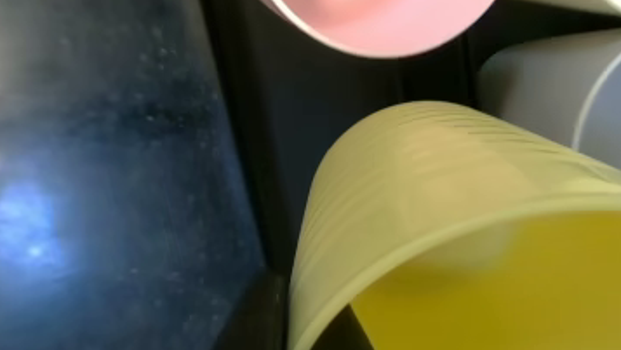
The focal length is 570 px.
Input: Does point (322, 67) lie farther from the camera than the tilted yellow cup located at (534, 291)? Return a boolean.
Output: True
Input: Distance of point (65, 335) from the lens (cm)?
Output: 23.4 centimeters.
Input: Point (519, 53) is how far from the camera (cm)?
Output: 22.1 centimeters.
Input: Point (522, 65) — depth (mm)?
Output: 212 millimeters.
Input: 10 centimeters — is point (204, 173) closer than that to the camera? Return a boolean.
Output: False
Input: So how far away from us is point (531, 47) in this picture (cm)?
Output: 21.5 centimeters.
